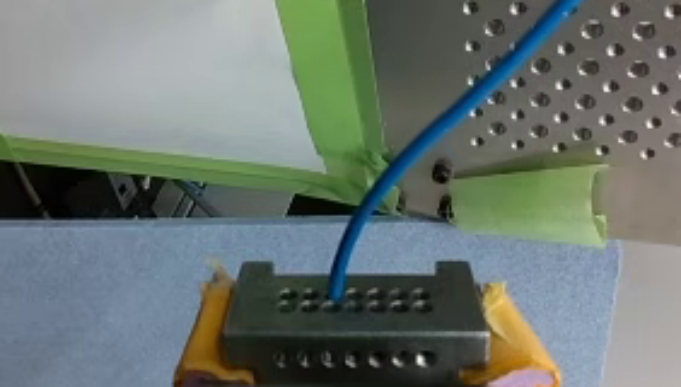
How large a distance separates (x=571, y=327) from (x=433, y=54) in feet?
0.763

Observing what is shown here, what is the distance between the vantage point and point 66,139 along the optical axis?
49.3 centimetres

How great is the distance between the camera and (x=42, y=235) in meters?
0.477

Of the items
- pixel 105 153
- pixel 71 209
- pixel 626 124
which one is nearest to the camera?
pixel 626 124

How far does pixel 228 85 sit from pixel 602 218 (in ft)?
0.706

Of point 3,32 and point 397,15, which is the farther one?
point 3,32

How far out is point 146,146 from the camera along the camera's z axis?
1.547 ft

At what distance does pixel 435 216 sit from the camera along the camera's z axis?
433 millimetres

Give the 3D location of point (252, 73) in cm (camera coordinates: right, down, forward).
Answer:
(-4.7, -6.3, 38.7)

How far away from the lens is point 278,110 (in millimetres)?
404

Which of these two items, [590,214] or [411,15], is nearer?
[411,15]

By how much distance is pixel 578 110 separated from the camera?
341 mm

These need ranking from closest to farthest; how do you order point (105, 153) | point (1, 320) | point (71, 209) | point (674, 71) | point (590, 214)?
point (674, 71), point (590, 214), point (105, 153), point (1, 320), point (71, 209)

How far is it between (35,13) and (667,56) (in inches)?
12.91

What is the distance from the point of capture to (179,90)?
0.417m

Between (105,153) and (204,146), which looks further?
(105,153)

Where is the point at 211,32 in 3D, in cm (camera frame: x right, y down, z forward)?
(-6.6, -8.2, 37.4)

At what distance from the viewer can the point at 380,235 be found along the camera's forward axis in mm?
447

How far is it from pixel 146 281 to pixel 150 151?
0.089 meters

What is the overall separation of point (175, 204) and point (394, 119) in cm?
78.6

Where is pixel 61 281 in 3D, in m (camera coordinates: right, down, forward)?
(-0.193, 0.061, 0.504)

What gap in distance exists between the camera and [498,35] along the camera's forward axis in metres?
0.324

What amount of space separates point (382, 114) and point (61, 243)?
0.784 feet
